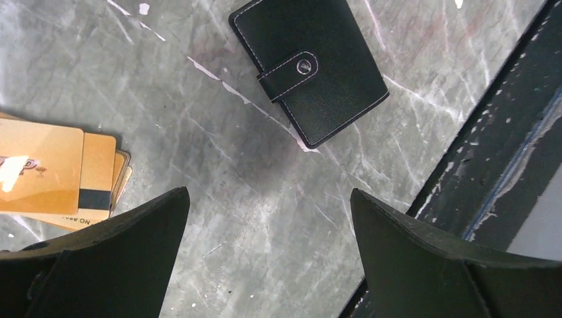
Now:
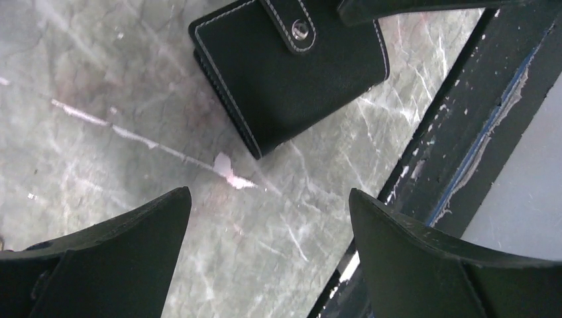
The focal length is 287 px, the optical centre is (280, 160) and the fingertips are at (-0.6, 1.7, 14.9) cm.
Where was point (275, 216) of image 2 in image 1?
[332, 184]
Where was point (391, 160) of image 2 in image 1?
[437, 153]
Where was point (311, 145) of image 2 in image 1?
[367, 125]
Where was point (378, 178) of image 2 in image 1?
[425, 168]
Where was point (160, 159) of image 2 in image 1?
[250, 114]
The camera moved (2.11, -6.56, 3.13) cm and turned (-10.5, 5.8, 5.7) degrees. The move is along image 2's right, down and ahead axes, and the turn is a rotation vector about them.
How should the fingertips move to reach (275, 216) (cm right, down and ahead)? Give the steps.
Match in image 1: (332, 184)
Lens distortion: small
Corrected for the turn = (332, 184) rotated by (10.5, -5.8, -5.7) degrees = (302, 128)
Shift in y = 128 - 216 = -88 px
Pixels from centre = 128 - 160 = -32 px
Depth = (focal length · move down - pixels from centre · move ahead) / shift = (287 · (-6.56) - (-32) · 3.13) / (-88) = (-1882.72 - (-100.16)) / (-88) = -1782.56 / (-88) = 20.3 cm
Right of the camera = (x - centre x) · depth / focal length = (275 - 280) · 20.3 / 287 = -0.4 cm
Down from the camera = (y - centre y) · depth / focal length = (216 - 160) · 20.3 / 287 = 4.0 cm
Offset = (right, down, depth) - fingertips = (-0.4, 4.0, 20.3) - (-0.6, 1.7, 14.9) = (0.2, 2.3, 5.4) cm
If I closed now, would that point be between the fingertips? no
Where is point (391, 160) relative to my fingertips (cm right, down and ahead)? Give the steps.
Match in image 1: (437, 153)
Lens distortion: small
Corrected for the turn = (437, 153) rotated by (10.5, -5.8, -5.7) degrees = (401, 87)
Shift in y = 87 - 160 = -73 px
Pixels from centre = 87 - 160 = -73 px
Depth = (focal length · move down - pixels from centre · move ahead) / shift = (287 · (-6.56) - (-73) · 3.13) / (-73) = (-1882.72 - (-228.49)) / (-73) = -1654.23 / (-73) = 22.7 cm
Right of the camera = (x - centre x) · depth / focal length = (391 - 280) · 22.7 / 287 = 8.8 cm
Down from the camera = (y - centre y) · depth / focal length = (160 - 160) · 22.7 / 287 = 0.0 cm
Offset = (right, down, depth) - fingertips = (8.8, 0.0, 22.7) - (-0.6, 1.7, 14.9) = (9.4, -1.7, 7.8) cm
If I closed now, would that point be between the fingertips? no
